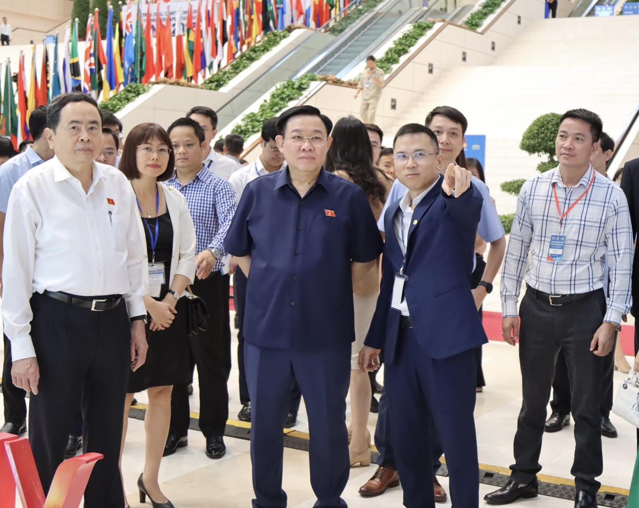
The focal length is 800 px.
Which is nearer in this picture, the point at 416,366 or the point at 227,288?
the point at 416,366

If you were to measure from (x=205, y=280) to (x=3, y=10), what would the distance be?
29738mm

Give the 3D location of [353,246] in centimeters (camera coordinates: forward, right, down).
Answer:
(347, 15, -3)

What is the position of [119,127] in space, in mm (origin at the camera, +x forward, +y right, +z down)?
(5352, -1340, -843)

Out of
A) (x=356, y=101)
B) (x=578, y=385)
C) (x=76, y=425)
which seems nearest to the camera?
(x=578, y=385)

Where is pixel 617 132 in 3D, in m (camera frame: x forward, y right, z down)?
(14.39, 5.36, -2.18)

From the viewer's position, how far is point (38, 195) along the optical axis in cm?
298

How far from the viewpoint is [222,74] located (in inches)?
749

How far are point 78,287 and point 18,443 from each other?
0.62 metres

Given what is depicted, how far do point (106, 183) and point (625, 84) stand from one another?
15.7 m

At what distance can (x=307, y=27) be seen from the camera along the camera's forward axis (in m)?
21.5

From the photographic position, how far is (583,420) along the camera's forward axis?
373cm

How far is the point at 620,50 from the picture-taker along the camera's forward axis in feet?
62.0

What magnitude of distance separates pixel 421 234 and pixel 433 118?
1.02 m

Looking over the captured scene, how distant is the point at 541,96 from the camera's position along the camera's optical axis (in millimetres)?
16703

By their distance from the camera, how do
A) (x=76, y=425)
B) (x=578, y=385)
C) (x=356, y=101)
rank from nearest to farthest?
(x=578, y=385) < (x=76, y=425) < (x=356, y=101)

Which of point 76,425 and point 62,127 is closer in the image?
point 62,127

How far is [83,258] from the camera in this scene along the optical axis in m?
2.99

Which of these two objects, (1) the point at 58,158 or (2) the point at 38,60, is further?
(2) the point at 38,60

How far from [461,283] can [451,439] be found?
640mm

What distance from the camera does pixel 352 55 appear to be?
18094 mm

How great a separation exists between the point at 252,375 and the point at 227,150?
604 centimetres

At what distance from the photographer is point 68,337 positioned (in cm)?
299
